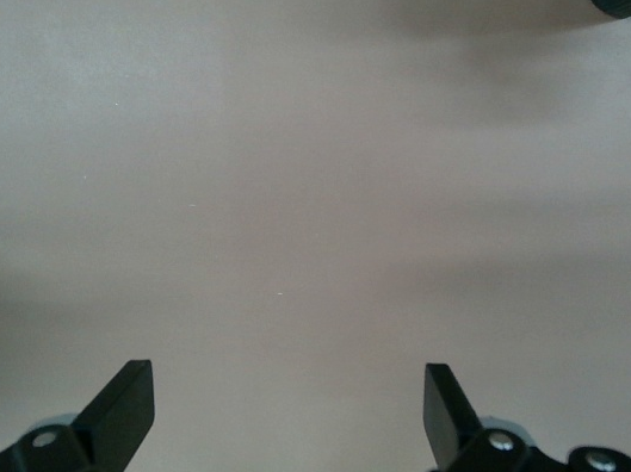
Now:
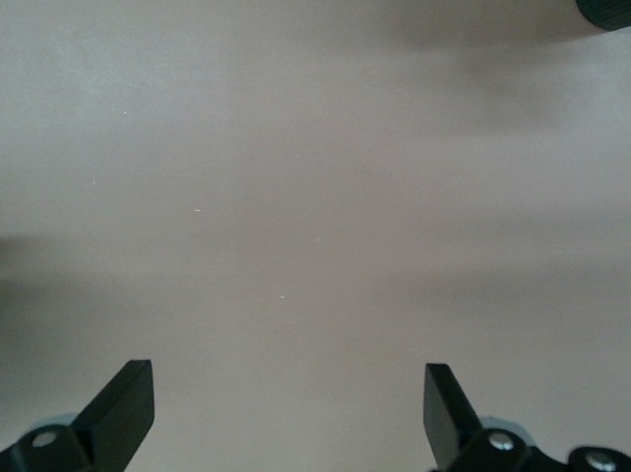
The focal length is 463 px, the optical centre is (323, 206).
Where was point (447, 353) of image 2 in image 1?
[448, 348]
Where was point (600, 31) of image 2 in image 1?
[610, 19]
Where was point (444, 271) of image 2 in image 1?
[446, 267]
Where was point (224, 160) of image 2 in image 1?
[220, 153]
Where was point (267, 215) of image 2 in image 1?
[264, 209]
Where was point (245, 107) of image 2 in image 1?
[240, 98]
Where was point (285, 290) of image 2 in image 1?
[283, 286]
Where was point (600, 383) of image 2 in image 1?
[603, 380]
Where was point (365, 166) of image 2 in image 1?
[365, 159]
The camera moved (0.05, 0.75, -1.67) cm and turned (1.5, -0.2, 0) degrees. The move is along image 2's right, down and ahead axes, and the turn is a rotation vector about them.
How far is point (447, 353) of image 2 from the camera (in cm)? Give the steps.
Same point in image 1: (448, 348)
Lens distortion: small
With the camera's turn undone = (448, 348) rotated by (-1.5, 0.2, 0) degrees = (451, 362)
Disparity in y = 362 - 353 = 9 px, too small to triangulate
Estimated depth ≈ 60.1 cm
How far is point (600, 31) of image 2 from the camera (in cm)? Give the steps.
Same point in image 1: (610, 19)
Lens distortion: small
With the camera's turn undone = (610, 19) rotated by (-1.5, 0.2, 0) degrees = (609, 33)
Disparity in x = 609 - 600 = 9 px, too small to triangulate
Estimated depth ≈ 52.6 cm
